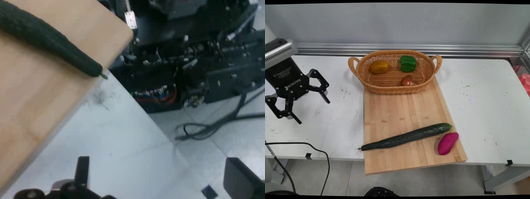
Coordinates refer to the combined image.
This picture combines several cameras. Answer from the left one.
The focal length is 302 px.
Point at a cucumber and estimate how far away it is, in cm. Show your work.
Position in the image: (29, 26)
Opposite edges: (19, 39), (31, 14)
Span in pixels = sqrt((31 - 19)^2 + (39 - 14)^2) = 28 px
Physical span ≈ 3.5 cm
Depth = focal length * physical span / span in pixels = 302 * 3.5 / 28 = 37.8 cm
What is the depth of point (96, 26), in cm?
39.6
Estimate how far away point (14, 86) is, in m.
0.386
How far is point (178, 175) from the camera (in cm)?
38.4
